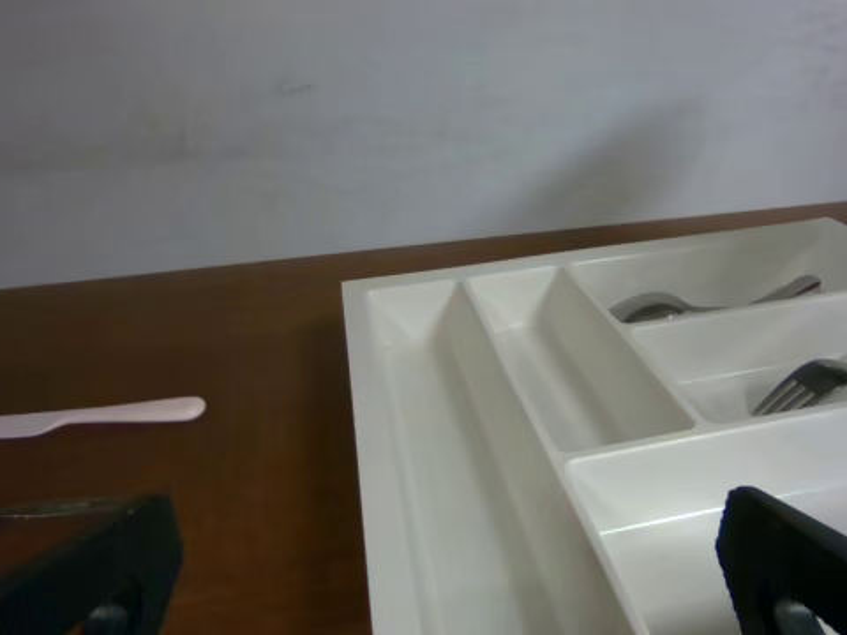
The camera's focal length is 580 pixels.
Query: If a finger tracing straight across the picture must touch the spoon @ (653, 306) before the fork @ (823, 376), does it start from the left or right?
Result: Left
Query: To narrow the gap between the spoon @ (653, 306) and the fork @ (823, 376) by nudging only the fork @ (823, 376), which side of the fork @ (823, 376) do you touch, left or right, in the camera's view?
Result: Right
